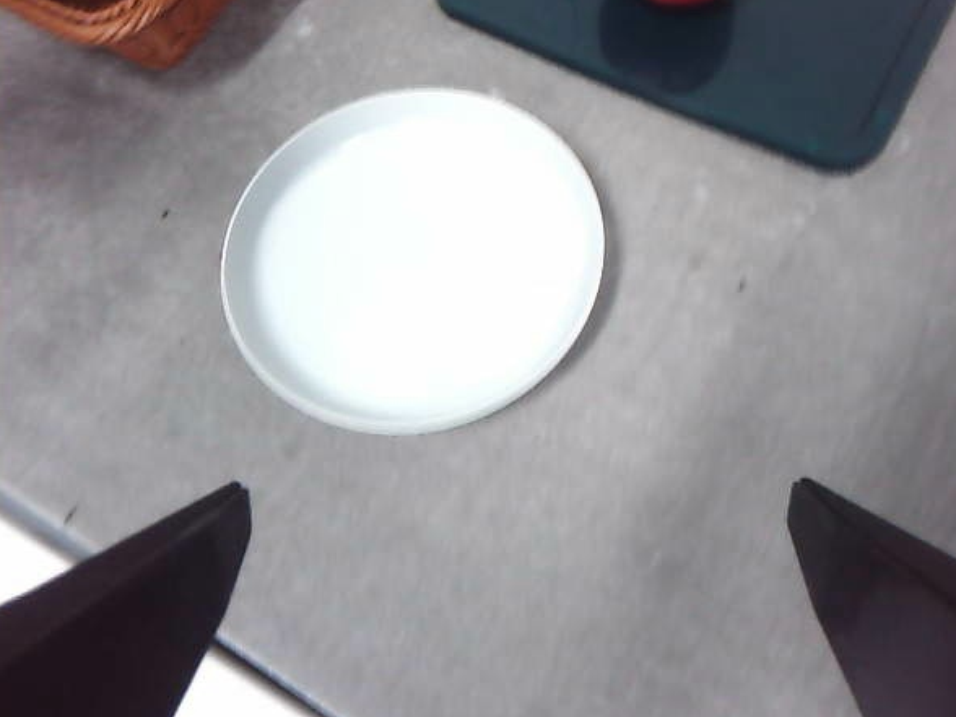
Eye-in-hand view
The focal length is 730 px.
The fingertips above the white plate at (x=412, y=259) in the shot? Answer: No.
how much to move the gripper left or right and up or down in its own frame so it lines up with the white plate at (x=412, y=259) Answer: Move 2.1in to the left and 1.1in down.
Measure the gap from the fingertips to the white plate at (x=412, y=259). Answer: Close to 10.1in.
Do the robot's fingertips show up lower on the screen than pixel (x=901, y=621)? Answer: No.
